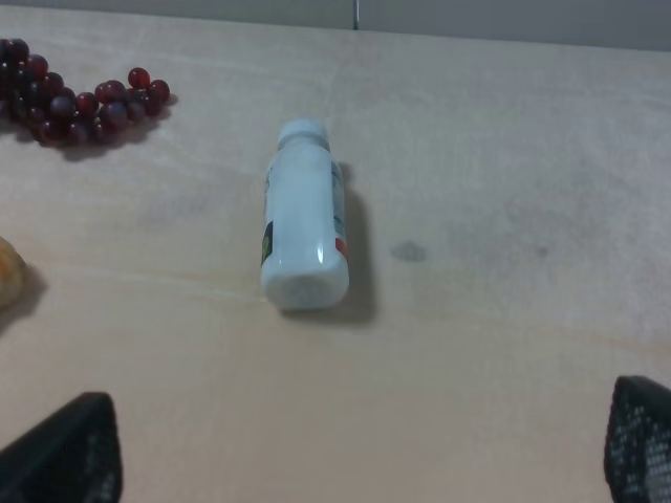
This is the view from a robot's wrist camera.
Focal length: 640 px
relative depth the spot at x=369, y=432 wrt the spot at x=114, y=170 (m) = -0.141
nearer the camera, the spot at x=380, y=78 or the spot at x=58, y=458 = spot at x=58, y=458
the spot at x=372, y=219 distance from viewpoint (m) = 0.482
